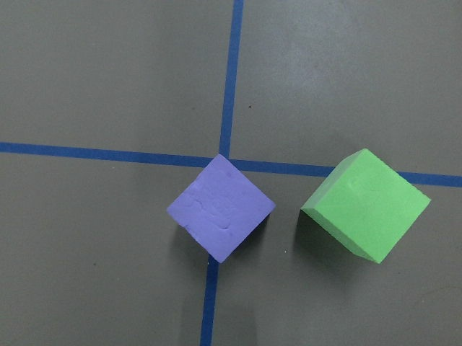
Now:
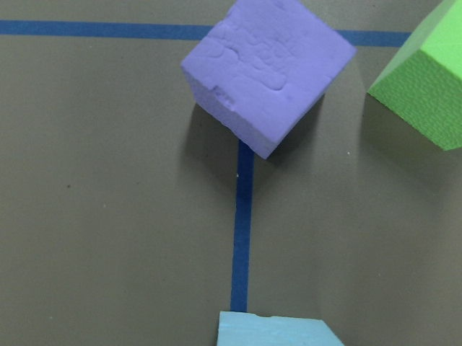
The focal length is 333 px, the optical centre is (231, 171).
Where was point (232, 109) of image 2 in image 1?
[196, 239]
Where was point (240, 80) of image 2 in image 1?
[202, 221]
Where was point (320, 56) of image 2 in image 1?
[252, 209]
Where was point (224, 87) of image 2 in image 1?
[192, 226]
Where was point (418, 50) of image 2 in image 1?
[313, 208]
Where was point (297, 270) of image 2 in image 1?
[245, 333]
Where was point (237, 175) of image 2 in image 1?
[207, 263]
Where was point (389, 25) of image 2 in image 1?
[319, 161]
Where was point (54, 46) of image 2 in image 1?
[89, 166]
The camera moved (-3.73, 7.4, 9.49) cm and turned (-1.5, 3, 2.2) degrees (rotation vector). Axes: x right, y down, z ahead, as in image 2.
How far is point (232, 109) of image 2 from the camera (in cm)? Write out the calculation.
Match in image 1: (196, 239)
Lens distortion: small
With the camera's turn undone = (196, 239) rotated by (1.5, -3, -2.2) degrees = (181, 232)
Disparity in y = 232 - 109 = 123 px
Pixels from centre = 232 - 171 = 61 px
Depth = (focal length * move down - pixels from centre * move ahead) / disparity = (333 * 7.4 - 61 * 9.49) / 123 = (2464.2 - 578.89) / 123 = 1885.31 / 123 = 15.3 cm
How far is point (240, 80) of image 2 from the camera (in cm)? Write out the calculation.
Match in image 1: (202, 221)
Lens distortion: small
With the camera's turn undone = (202, 221) rotated by (1.5, -3, -2.2) degrees = (186, 214)
Disparity in y = 214 - 80 = 134 px
Pixels from centre = 214 - 171 = 43 px
Depth = (focal length * move down - pixels from centre * move ahead) / disparity = (333 * 7.4 - 43 * 9.49) / 134 = (2464.2 - 408.07) / 134 = 2056.13 / 134 = 15.3 cm
